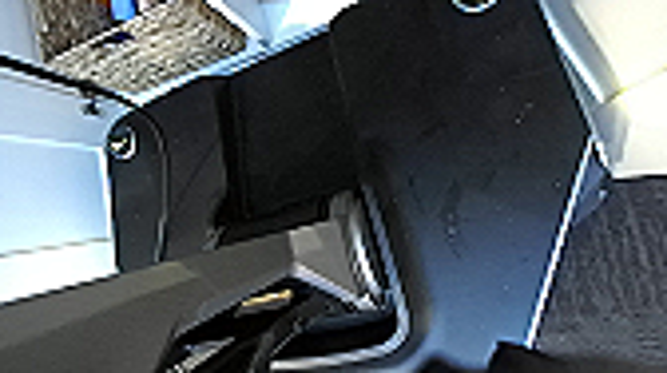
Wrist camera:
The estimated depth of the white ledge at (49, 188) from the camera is 608 millimeters.
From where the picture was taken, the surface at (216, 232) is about 399 millimeters away.
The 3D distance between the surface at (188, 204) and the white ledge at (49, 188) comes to 306 millimeters.
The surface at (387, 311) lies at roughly 405 millimeters from the camera.
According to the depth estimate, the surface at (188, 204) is 504 millimeters from the camera.
